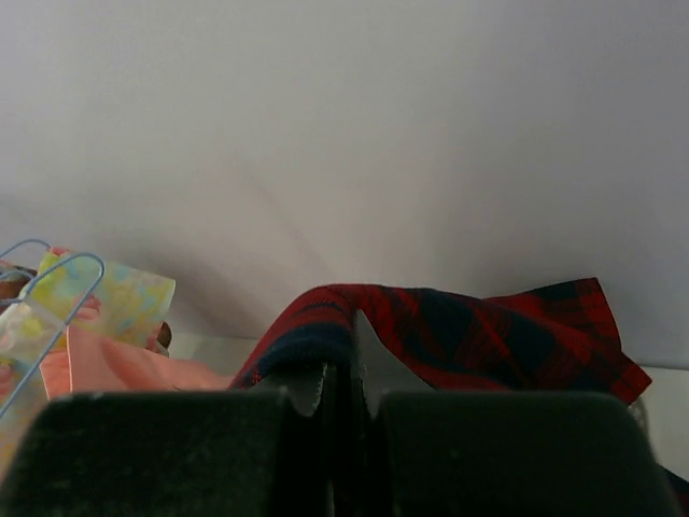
From the camera, how far is the spot at pixel [226, 257], in mm? Roughly is fine.
~546 mm
Say the depth of the spot at pixel [128, 126]. (in mm) Roughly is fine.
~394 mm
Please verify whether the lens is less than 770 mm from the spot at pixel [206, 85]. Write 1 for yes and 0 for no.
1
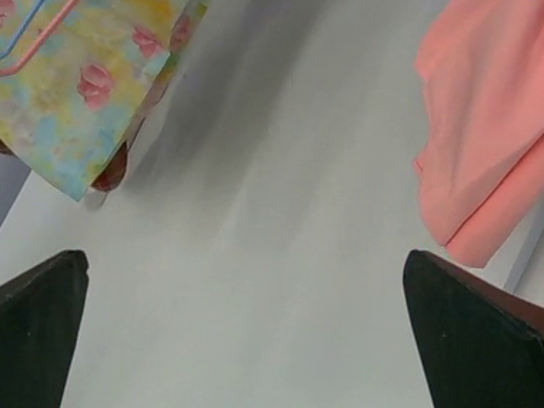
From the camera, how far is the spot at pixel [441, 197], in mm? Roughly is fine.
~307 mm
Say the depth of the spot at pixel [433, 286]. (in mm) Roughly is fine.
~130 mm
Please verify whether the lens is less than 300 mm from the spot at pixel [237, 280]. Write 1 for yes and 0 for no.
0
